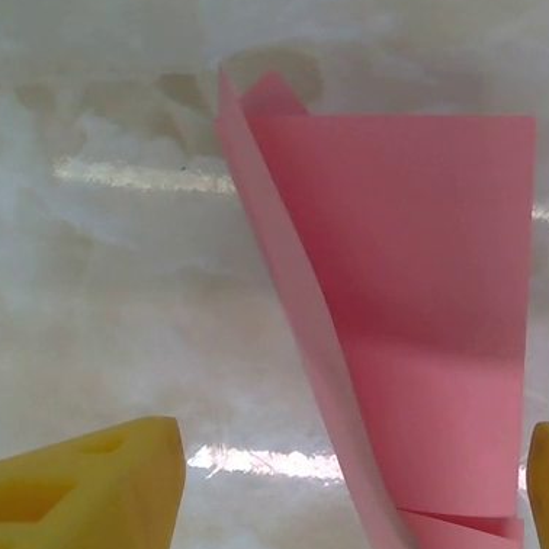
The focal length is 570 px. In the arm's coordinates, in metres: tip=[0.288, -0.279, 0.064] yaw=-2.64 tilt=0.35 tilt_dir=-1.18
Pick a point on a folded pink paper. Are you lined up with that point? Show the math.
Folded pink paper: at (405, 263)
Going straight down, the gripper lands at: (350, 366)
Offset right in the image ≈ 0.012 m
Offset up in the image ≈ 0.024 m
Image right, in the arm's axes = (cos(yaw), sin(yaw)) = (cos(-2.64), sin(-2.64)) = (-0.877, -0.481)
Image up, in the arm's axes = (-sin(yaw), cos(yaw)) = (0.481, -0.877)
Move = offset right × image right + offset up × image up = 0.012 × (-0.877, -0.481) + 0.024 × (0.481, -0.877) = (0.001, -0.027) m
Target = tip + move = (0.288, -0.279) + (0.001, -0.027) = (0.289, -0.306) m
Distance to move = √(0.001² + (-0.027)²) = 0.027 m
Lined up (within 0.02 m)? 0.027 ≥ 0.02, so no
